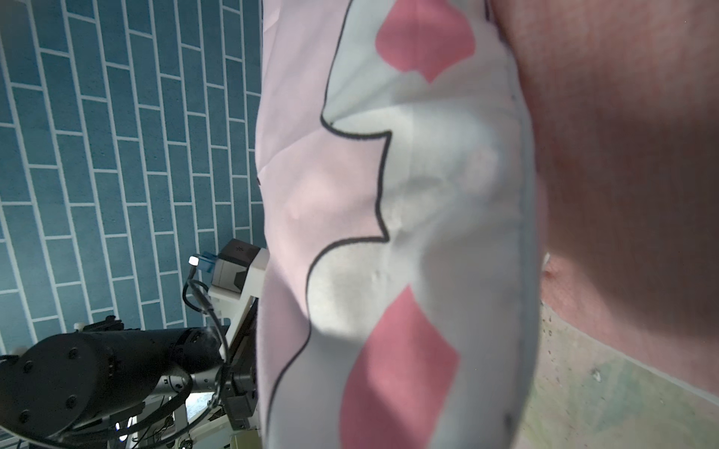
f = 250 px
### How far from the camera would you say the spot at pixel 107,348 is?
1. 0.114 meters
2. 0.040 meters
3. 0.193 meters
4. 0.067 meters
3.

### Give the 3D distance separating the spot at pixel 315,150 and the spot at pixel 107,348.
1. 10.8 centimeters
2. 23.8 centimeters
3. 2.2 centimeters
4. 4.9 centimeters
2.

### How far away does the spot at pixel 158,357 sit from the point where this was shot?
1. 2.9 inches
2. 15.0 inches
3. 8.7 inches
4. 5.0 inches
3.

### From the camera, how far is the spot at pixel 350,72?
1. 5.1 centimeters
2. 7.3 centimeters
2.

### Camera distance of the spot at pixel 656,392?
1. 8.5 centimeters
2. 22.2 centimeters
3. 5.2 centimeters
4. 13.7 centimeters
4.

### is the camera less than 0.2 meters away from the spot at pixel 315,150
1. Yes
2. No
1.

